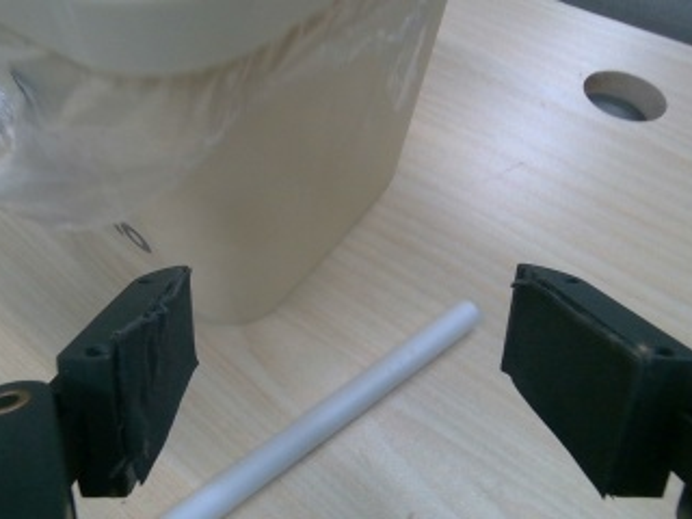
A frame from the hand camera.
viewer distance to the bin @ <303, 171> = 14.9 centimetres
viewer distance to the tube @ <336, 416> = 18.3 centimetres
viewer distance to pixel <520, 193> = 25.8 centimetres
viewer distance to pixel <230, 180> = 12.2 centimetres
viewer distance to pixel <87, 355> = 6.3 centimetres
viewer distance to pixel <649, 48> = 34.4 centimetres
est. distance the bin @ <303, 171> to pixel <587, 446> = 10.5 centimetres
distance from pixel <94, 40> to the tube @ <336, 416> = 15.0 centimetres
